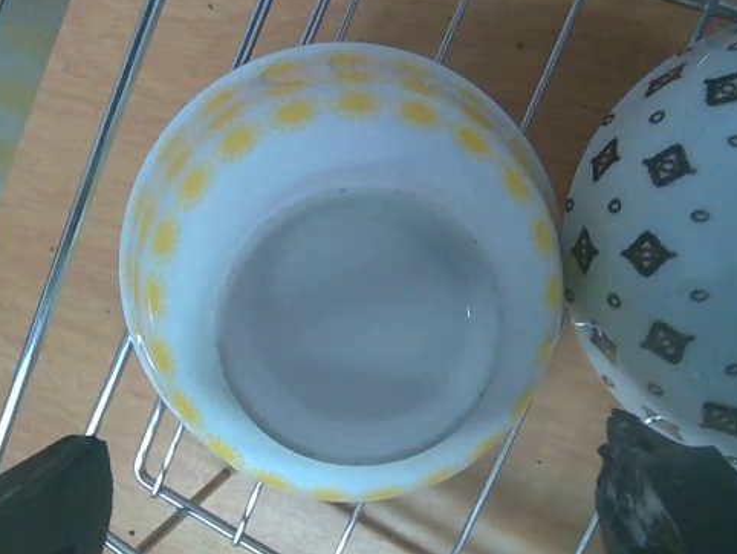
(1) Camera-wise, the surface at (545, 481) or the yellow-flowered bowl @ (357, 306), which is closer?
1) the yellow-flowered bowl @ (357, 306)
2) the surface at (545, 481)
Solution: 1) the yellow-flowered bowl @ (357, 306)
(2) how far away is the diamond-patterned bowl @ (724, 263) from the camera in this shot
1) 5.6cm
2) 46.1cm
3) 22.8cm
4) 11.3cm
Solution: 4) 11.3cm
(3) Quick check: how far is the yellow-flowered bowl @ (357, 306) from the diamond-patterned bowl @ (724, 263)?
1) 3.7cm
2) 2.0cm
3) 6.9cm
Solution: 3) 6.9cm
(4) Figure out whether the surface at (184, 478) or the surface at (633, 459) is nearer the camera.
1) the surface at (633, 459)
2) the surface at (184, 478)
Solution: 1) the surface at (633, 459)
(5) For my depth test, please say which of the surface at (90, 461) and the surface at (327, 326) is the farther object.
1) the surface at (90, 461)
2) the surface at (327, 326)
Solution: 2) the surface at (327, 326)
